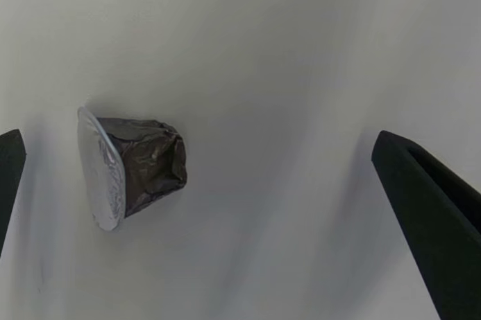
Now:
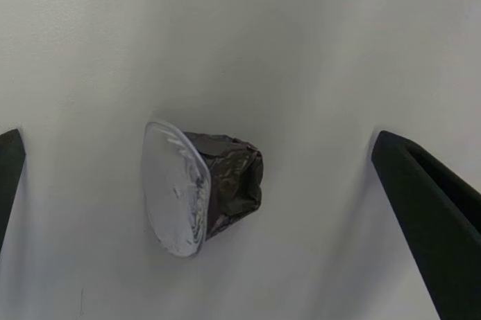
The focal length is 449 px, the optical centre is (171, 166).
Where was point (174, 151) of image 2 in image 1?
[92, 136]
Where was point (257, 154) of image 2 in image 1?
[177, 137]
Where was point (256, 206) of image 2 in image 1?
[181, 185]
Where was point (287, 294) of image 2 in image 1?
[228, 267]
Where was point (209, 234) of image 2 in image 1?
[130, 210]
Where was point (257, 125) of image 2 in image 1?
[181, 110]
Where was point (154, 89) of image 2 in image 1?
[82, 79]
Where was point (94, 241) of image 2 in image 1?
[45, 219]
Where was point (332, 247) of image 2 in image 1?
[266, 223]
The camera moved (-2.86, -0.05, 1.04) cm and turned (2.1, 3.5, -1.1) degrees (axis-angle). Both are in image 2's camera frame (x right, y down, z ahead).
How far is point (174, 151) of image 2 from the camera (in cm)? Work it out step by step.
In image 1: (92, 136)
Lens distortion: small
Corrected for the turn = (92, 136) rotated by (-2.1, -3.5, 1.1) degrees = (64, 150)
Shift in x = 64 - 174 = -110 px
Pixels from centre = 64 - 171 = -107 px
Depth = (focal length * move right - pixels from centre * move ahead) / shift = (449 * (-2.86) - (-107) * 1.04) / (-110) = (-1284.14 - (-111.28)) / (-110) = -1172.86 / (-110) = 10.7 cm
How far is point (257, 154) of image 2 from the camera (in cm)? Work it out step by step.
In image 1: (177, 137)
Lens distortion: small
Corrected for the turn = (177, 137) rotated by (-2.1, -3.5, 1.1) degrees = (150, 153)
Shift in x = 150 - 257 = -107 px
Pixels from centre = 150 - 171 = -21 px
Depth = (focal length * move right - pixels from centre * move ahead) / shift = (449 * (-2.86) - (-21) * 1.04) / (-107) = (-1284.14 - (-21.84)) / (-107) = -1262.3 / (-107) = 11.8 cm
